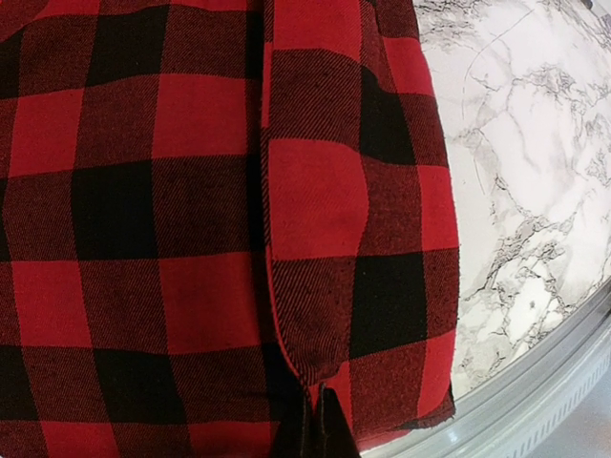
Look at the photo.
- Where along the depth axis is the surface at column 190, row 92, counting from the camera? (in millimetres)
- 118 millimetres
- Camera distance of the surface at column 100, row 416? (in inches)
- 4.1 inches
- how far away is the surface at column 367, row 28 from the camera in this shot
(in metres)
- 0.124 metres
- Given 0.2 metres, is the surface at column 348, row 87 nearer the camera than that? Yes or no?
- yes
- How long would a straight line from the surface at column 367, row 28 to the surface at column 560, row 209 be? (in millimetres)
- 210 millimetres
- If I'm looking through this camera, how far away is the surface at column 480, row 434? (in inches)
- 7.3 inches
